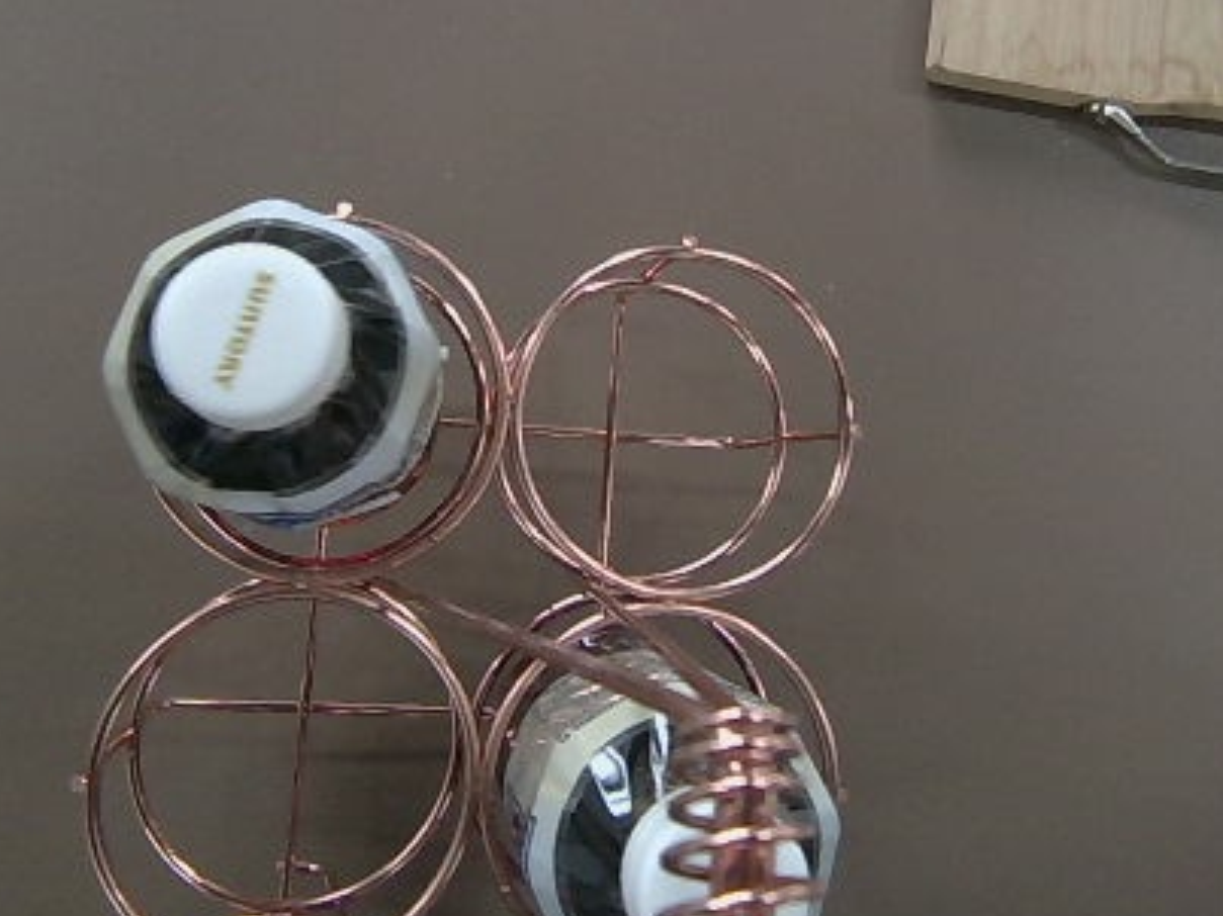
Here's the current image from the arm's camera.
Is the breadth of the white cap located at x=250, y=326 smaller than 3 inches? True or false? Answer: true
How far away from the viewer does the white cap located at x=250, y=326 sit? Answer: 253 millimetres
